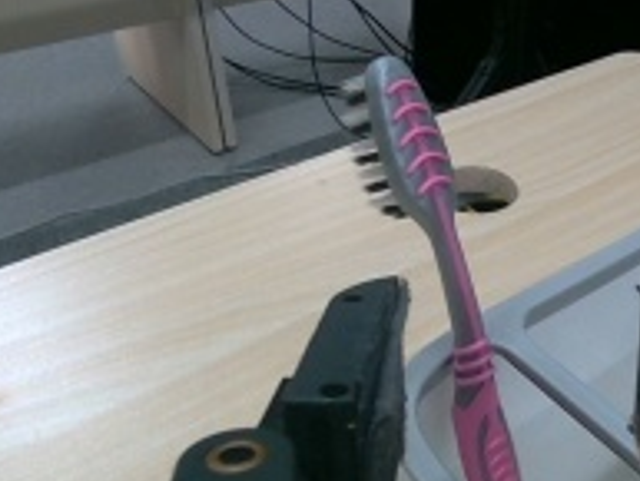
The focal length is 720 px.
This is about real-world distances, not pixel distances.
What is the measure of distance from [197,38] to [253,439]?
151.6 cm

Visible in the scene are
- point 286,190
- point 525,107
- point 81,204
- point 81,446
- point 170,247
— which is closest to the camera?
point 81,446

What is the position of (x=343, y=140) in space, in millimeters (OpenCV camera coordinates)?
(60, -226, 1686)

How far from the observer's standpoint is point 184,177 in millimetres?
1609

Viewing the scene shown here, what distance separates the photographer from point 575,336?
172 millimetres

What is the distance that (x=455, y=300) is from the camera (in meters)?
0.138

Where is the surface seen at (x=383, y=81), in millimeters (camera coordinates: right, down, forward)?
(12, -29, 134)

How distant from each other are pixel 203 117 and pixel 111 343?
135.3cm

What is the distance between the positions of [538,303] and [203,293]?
0.704 ft

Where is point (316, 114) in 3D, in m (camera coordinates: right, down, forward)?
(0.001, -0.302, 1.793)

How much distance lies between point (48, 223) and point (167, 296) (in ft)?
4.056

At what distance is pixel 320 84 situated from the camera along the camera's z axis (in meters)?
1.897

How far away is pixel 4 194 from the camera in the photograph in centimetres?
160.1

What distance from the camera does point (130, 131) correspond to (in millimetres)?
1789

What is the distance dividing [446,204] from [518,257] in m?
0.232

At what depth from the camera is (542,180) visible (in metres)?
0.406

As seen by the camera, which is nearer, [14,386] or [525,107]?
[14,386]

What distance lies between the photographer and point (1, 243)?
1455mm

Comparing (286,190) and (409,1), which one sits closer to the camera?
(286,190)

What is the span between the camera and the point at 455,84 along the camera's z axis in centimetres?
156.1

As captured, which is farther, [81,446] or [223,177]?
[223,177]

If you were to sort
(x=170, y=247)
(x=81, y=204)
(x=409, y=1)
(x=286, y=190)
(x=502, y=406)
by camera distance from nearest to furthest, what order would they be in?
(x=502, y=406)
(x=170, y=247)
(x=286, y=190)
(x=81, y=204)
(x=409, y=1)

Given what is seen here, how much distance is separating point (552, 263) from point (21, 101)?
1828mm
